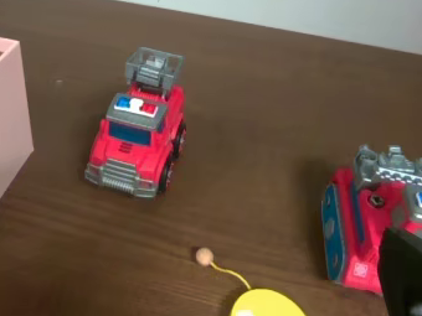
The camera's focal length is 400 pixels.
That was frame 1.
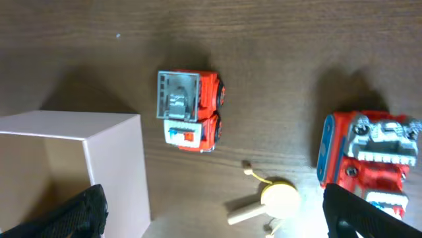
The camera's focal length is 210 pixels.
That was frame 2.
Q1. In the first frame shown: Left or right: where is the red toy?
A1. left

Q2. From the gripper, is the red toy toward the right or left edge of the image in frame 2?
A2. right

